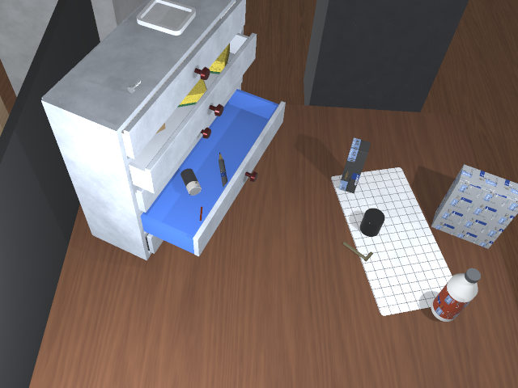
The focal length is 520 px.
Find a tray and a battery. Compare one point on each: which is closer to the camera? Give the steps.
Tray: pixel (166, 16), depth: about 110.9 cm
Battery: pixel (190, 182), depth: about 127.1 cm
Compare the depths: 110.9 < 127.1
Answer: tray
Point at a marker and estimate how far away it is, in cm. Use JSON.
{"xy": [222, 170], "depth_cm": 132.0}
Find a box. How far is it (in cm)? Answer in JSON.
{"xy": [477, 207], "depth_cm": 127.7}
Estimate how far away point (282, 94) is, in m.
3.00
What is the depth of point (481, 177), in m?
1.25
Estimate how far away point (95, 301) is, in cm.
122.3
